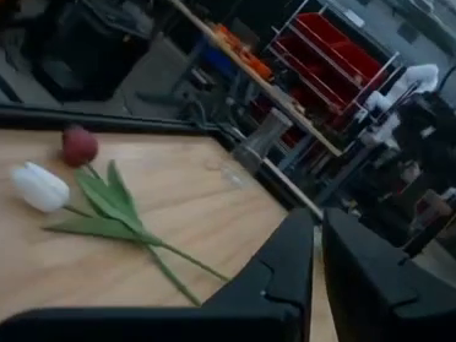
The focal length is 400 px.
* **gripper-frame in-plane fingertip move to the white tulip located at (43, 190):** 203 mm to the left, then 77 mm down
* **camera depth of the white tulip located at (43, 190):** 317 mm
